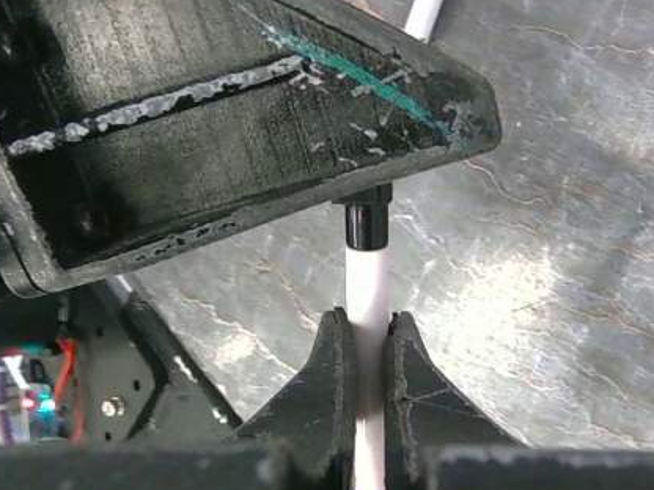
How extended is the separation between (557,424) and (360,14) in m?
0.154

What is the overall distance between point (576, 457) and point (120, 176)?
9.4 centimetres

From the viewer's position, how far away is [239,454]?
35mm

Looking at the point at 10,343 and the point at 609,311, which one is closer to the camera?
the point at 609,311

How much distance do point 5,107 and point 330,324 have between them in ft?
0.234

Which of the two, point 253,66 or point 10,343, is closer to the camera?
point 253,66

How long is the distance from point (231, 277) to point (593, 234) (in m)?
0.164

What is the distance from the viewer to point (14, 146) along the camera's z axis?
0.097m

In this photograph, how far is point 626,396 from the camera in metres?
0.184

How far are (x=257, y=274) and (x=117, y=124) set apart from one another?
18.1cm

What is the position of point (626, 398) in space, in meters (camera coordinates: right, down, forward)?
(0.094, 0.048, 0.184)

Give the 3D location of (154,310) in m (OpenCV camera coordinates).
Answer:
(-0.089, 0.034, 0.327)

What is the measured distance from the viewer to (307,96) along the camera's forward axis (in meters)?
0.104

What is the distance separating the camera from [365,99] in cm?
10.4

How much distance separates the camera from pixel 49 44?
0.339 ft

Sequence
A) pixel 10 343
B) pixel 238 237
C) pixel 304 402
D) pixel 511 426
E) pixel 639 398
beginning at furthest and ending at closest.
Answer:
pixel 10 343 → pixel 238 237 → pixel 511 426 → pixel 639 398 → pixel 304 402

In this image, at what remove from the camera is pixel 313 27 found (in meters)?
0.100

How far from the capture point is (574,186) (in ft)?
0.635

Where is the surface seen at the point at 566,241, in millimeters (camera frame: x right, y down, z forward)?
(79, -1, 195)

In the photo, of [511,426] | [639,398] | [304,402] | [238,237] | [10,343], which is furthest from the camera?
[10,343]

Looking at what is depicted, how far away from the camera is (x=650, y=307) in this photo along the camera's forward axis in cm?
17.9

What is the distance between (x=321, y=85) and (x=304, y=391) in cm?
5.0
